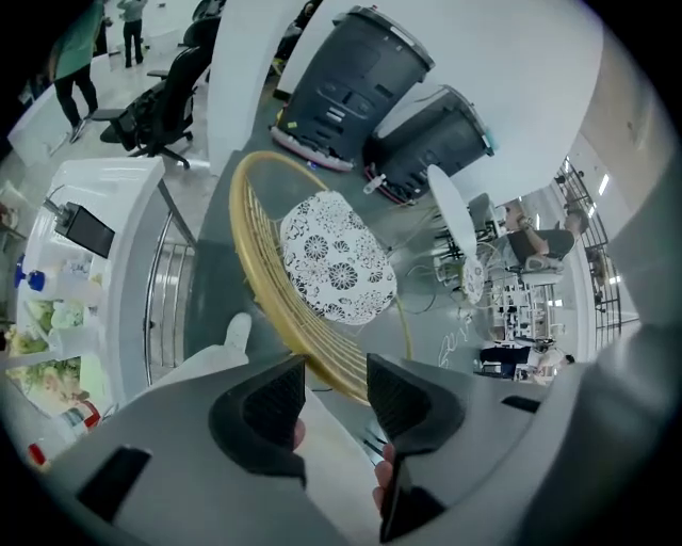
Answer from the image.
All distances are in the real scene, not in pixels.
I'd like to know the distance between point (238,324) and point (438,165).

69.4 inches or so.

Checking: how far is point (438,165) from my camera right now?

The camera is 42.4 inches from point (438,165).

How far away does point (439,234) sit from the point where this was shot?

Maybe 78.3 inches.

